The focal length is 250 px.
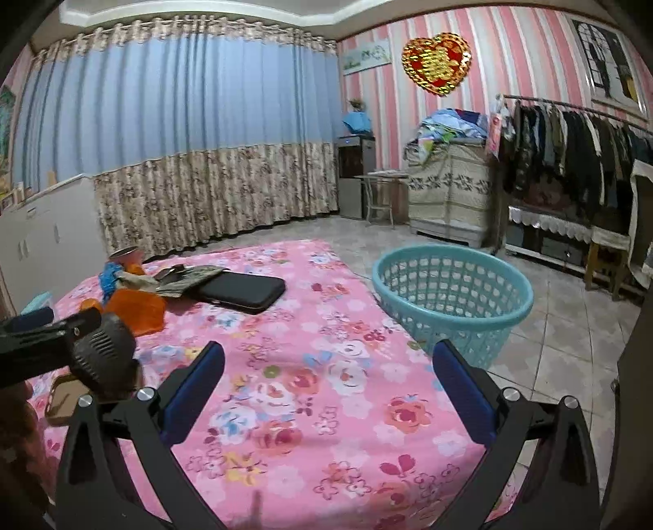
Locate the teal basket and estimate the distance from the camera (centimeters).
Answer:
(453, 294), 44.3 centimeters

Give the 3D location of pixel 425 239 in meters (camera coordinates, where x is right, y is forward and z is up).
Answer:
(0.887, 2.141, 0.258)

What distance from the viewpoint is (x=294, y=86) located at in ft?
7.81

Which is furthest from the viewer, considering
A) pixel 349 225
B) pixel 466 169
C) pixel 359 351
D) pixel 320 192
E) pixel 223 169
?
pixel 320 192

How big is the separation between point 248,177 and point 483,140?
2258 millimetres

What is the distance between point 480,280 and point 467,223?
1742 mm

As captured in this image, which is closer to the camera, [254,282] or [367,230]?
[254,282]

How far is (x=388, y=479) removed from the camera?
0.368 feet

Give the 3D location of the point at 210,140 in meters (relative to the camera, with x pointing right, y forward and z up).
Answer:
(-1.151, 2.050, 1.247)

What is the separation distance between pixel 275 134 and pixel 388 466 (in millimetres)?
2915

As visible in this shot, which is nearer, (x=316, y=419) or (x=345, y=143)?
(x=316, y=419)

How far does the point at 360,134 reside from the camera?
263.3cm

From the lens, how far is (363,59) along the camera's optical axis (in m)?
2.36

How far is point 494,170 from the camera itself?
1626 millimetres

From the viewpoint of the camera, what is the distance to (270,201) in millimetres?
2707

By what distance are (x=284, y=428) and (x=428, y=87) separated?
2961 millimetres

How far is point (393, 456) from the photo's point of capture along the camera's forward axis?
128mm

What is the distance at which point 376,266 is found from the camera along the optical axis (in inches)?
14.34
